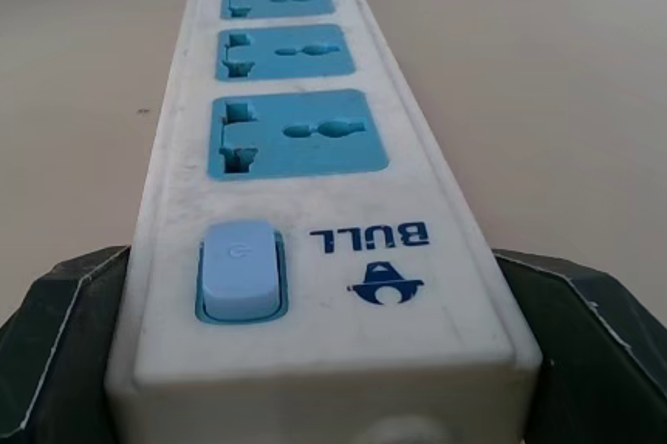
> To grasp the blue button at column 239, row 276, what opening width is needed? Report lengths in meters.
0.010 m
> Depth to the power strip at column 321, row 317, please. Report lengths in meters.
0.078 m
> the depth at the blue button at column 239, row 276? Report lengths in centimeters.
8.1 cm
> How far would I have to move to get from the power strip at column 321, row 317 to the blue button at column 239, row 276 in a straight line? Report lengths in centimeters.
1.2 cm
